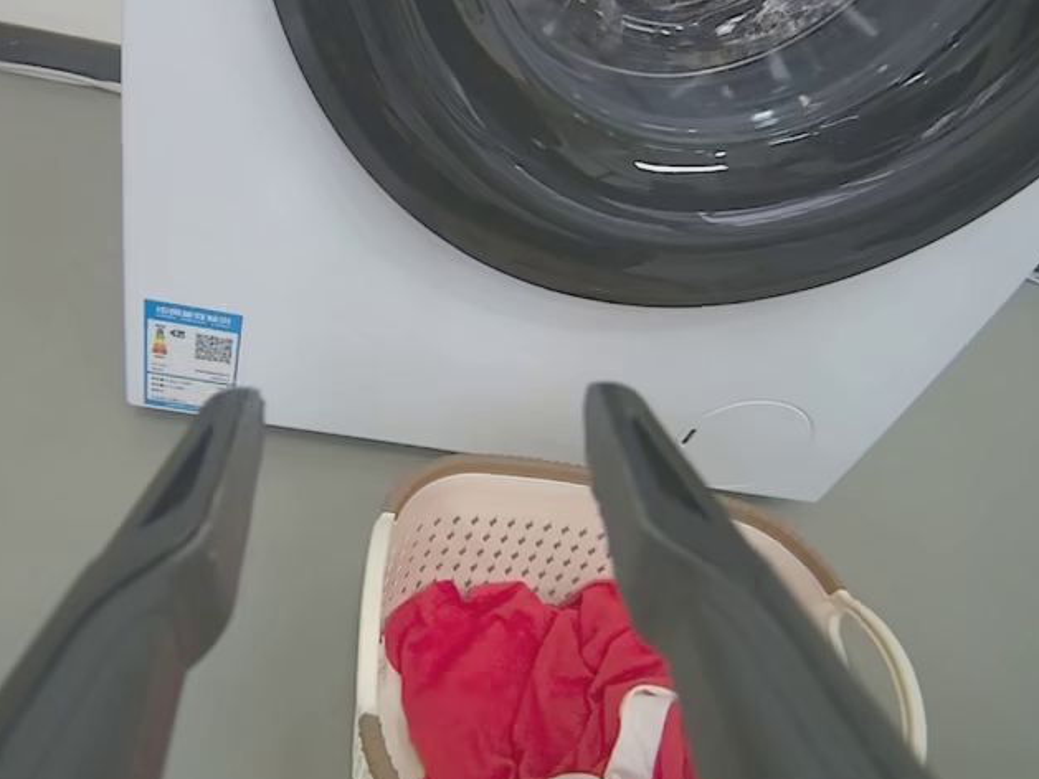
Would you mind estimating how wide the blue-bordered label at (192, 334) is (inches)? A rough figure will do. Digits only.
3
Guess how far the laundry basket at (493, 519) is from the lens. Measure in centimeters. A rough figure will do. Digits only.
58
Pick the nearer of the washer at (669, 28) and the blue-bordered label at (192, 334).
washer
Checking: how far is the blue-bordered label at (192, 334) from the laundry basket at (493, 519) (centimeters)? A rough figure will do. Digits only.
29
